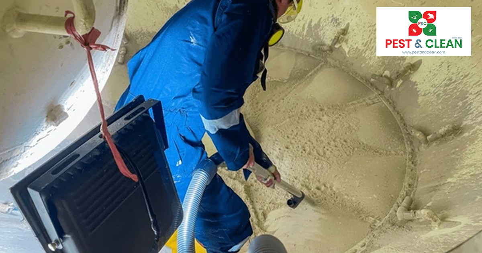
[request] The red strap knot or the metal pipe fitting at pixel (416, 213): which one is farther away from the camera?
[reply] The metal pipe fitting.
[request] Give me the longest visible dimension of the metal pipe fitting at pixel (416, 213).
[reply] Roughly 0.6 feet.
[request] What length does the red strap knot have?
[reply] Roughly 1.5 feet.
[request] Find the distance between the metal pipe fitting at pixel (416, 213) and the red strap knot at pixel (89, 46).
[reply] Roughly 5.5 feet.
